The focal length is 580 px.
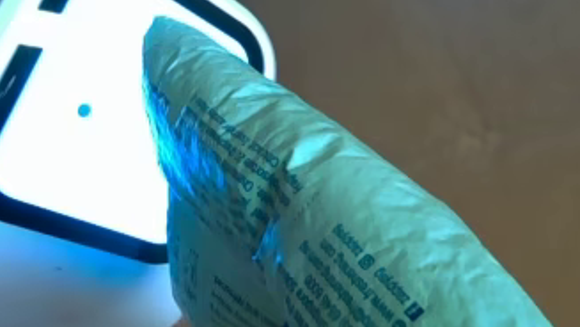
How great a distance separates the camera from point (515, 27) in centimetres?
21.7

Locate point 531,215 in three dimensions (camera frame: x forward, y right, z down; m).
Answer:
(0.274, 0.121, 0.026)

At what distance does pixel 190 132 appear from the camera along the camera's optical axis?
10.5 centimetres

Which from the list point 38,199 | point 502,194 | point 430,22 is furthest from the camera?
point 502,194

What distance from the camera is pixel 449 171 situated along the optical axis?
0.280 metres

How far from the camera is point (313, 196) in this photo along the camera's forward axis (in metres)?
0.083

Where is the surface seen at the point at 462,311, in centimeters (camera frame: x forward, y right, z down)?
(6.7, 2.1, 1.8)

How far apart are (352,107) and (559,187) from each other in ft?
0.349

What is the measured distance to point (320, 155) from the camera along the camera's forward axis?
8.8 cm

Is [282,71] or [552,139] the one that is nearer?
[552,139]

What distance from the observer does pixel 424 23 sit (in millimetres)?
235

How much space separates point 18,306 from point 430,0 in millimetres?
180

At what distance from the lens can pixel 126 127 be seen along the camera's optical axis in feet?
0.610

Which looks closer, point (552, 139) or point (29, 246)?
point (29, 246)

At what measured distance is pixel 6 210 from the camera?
0.170 metres

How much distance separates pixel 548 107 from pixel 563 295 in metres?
0.125

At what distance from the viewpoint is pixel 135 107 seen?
0.615ft

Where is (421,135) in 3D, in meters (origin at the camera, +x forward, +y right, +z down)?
(0.274, 0.064, -0.013)

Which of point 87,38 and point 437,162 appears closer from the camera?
point 87,38

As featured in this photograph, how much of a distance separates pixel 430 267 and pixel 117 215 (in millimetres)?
131

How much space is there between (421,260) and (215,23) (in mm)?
160

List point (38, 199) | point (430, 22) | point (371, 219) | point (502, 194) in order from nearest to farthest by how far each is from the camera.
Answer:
1. point (371, 219)
2. point (38, 199)
3. point (430, 22)
4. point (502, 194)
